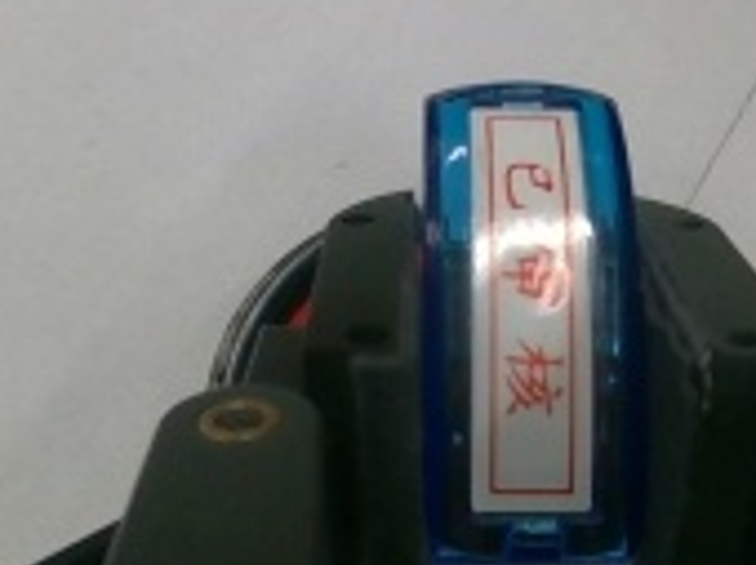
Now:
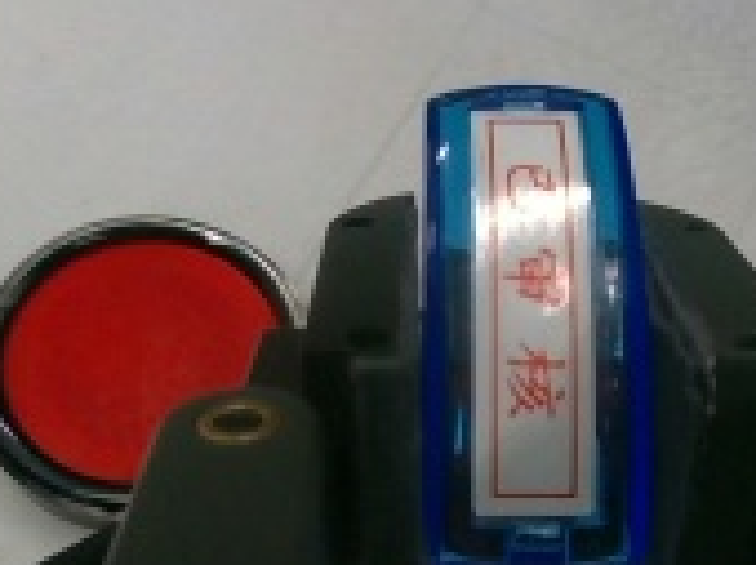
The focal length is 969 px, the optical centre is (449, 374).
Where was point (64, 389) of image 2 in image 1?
hidden
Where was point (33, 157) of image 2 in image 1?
[268, 90]
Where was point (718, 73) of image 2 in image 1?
out of view
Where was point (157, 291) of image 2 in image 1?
hidden
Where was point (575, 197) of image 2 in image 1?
moved
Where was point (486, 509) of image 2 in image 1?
moved
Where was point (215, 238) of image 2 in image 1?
hidden
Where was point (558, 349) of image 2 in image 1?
moved
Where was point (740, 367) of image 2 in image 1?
on the gripper
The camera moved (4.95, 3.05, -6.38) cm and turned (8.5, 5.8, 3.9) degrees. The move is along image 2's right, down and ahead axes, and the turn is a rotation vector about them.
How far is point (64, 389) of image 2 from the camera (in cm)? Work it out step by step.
In image 1: hidden, so can't triangulate
Depth by eye: about 19.2 cm
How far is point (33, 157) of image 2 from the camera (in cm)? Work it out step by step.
In image 1: (268, 90)
Lens distortion: small
With the camera's turn undone = (268, 90) rotated by (-8.5, -5.8, -3.9) degrees = (157, 252)
Parallax in x = 157 - 33 = 124 px
Pixels from centre = 157 - 449 = -292 px
Depth = (focal length * move right - pixels from centre * move ahead) / parallax = (969 * 4.95 - (-292) * (-6.38)) / 124 = (4796.55 - 1862.96) / 124 = 2933.59 / 124 = 23.7 cm
